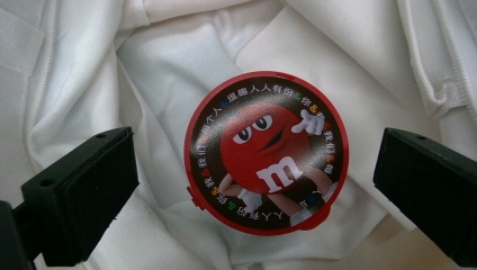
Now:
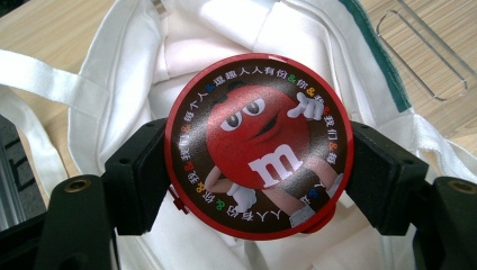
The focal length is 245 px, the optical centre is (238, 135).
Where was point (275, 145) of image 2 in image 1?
moved
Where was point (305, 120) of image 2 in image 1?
moved
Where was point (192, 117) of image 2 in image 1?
moved
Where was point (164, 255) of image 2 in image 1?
out of view
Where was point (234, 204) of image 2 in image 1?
moved
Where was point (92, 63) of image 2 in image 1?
out of view
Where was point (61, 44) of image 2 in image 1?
out of view
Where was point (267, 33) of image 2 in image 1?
out of view
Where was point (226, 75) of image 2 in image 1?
moved
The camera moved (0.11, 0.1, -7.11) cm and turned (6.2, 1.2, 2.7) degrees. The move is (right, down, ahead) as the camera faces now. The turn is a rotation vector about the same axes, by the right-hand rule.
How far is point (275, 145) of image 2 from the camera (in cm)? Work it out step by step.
Same point in image 1: it moved, so can't triangulate
Estimated depth ≈ 7.1 cm
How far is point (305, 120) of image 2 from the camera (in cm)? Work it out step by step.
Same point in image 1: it moved, so can't triangulate
Estimated depth ≈ 7.1 cm
